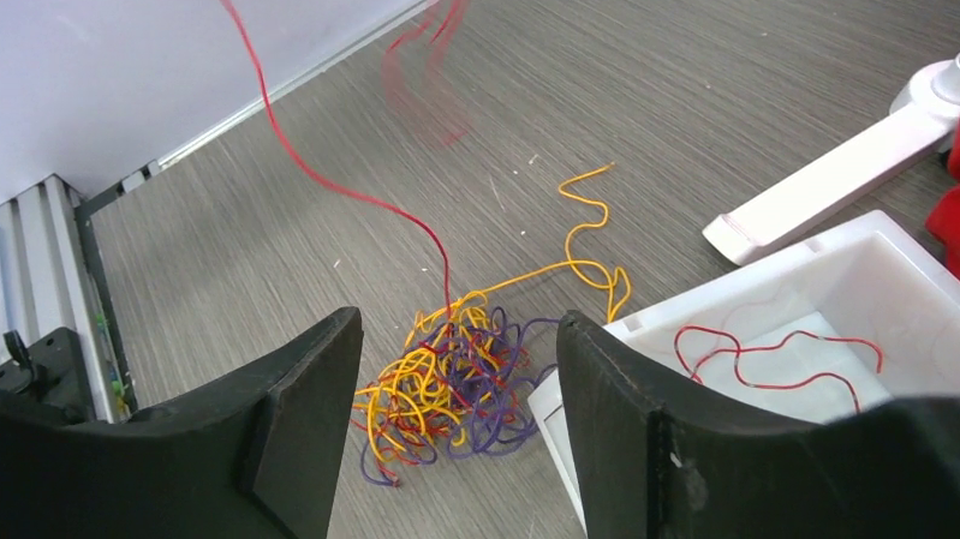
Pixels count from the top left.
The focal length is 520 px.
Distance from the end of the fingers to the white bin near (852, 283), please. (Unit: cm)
21.4 cm
